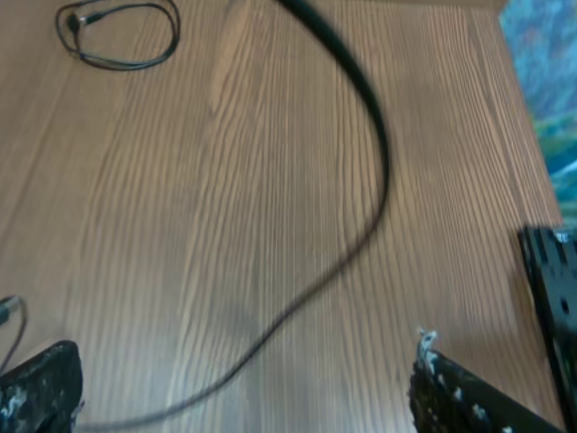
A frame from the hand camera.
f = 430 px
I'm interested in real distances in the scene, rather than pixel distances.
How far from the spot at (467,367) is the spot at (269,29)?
0.515 m

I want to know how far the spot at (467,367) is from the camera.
0.435 m

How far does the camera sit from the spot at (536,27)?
0.762 m

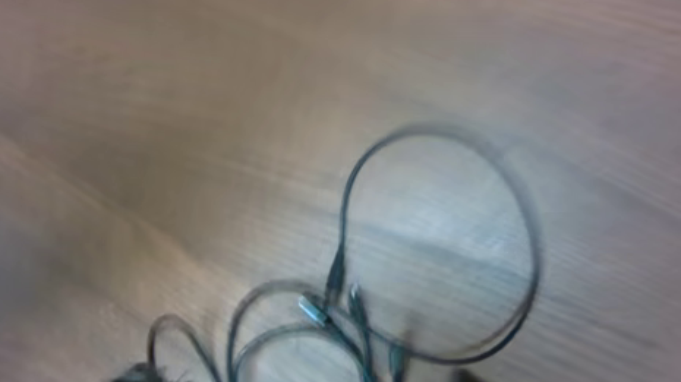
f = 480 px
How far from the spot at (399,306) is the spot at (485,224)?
0.093 m

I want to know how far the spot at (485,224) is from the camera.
0.375 m

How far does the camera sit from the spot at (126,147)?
0.437 m

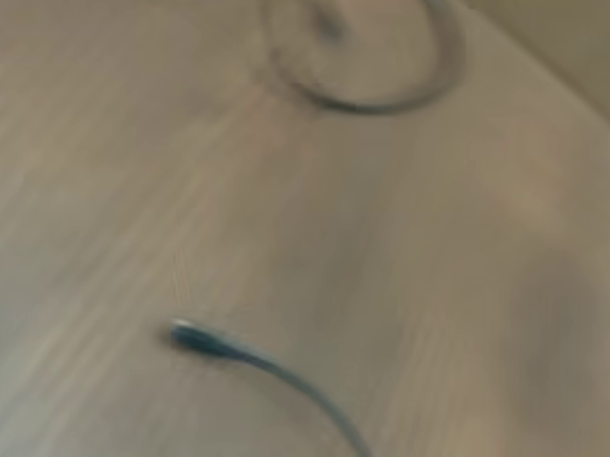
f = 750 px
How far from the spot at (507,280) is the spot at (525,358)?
0.055 m

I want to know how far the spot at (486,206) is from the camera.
0.521 m

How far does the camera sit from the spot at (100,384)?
0.340 m

